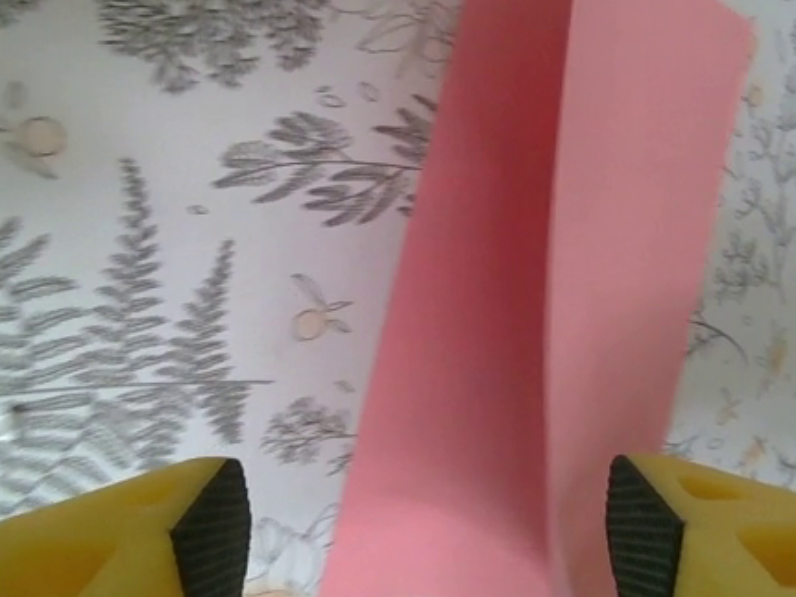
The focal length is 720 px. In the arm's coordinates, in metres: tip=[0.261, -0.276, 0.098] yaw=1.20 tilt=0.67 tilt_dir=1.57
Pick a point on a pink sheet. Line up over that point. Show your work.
Pink sheet: pixel (529, 365)
Going straight down, the gripper lands at: (200, 314)
Gap right in the image: about 0.095 m
Gap up in the image: about -0.036 m
Image right, in the arm's axes = (cos(yaw), sin(yaw)) = (cos(1.20), sin(1.20)) = (0.362, 0.932)
Image up, in the arm's axes = (-sin(yaw), cos(yaw)) = (-0.932, 0.362)
Move = gap right * image right + gap up * image up = 0.095 * (0.362, 0.932) + (-0.036) * (-0.932, 0.362) = (0.068, 0.076) m
Target = tip + move = (0.261, -0.276) + (0.068, 0.076) = (0.329, -0.200) m
Length of the move = sqrt(0.068^2 + 0.076^2) = 0.102 m
Lined up to begin with (within 0.02 m)? 0.102 >= 0.02, so no
